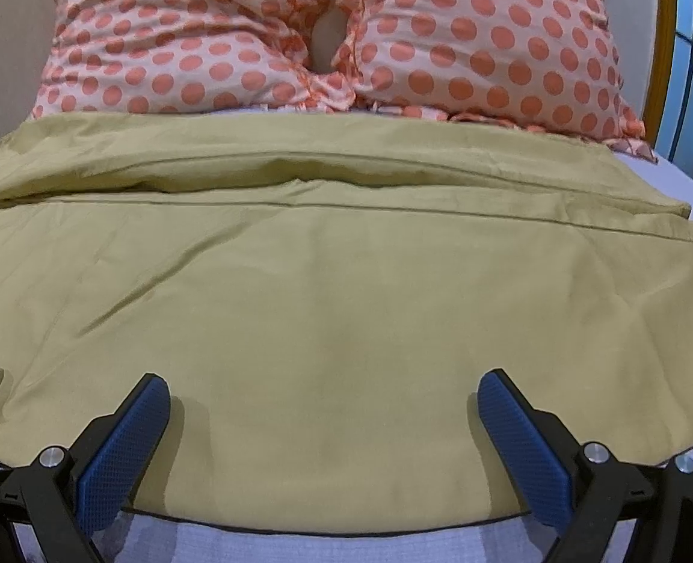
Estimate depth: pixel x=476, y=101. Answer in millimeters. 354
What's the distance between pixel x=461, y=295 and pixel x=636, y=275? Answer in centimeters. 12.1
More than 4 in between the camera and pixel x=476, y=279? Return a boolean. true
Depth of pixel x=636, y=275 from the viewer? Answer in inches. 6.6
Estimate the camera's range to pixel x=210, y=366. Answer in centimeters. 12.2
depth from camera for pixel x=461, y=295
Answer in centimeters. 15.3
